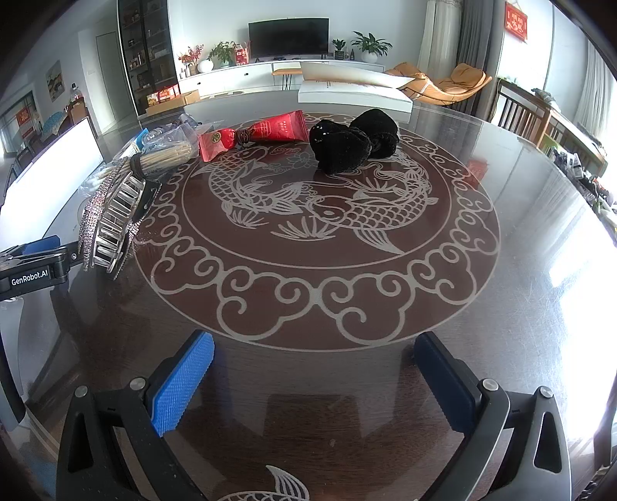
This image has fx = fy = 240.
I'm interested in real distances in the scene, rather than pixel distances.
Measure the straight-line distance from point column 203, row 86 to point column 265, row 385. I get 313.4 cm.
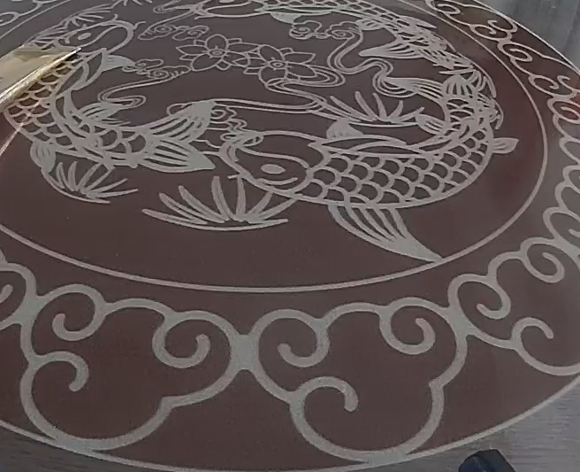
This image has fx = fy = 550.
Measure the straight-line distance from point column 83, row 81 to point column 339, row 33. I get 12.2 cm.
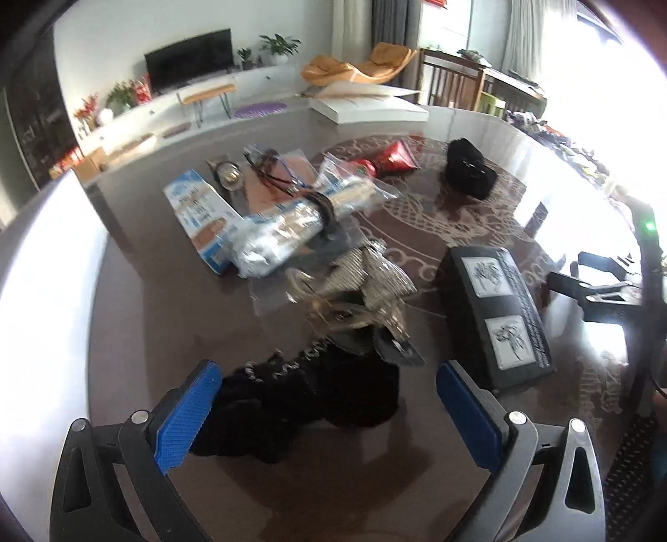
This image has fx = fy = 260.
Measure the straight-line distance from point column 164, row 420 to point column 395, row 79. I get 278.7 cm.
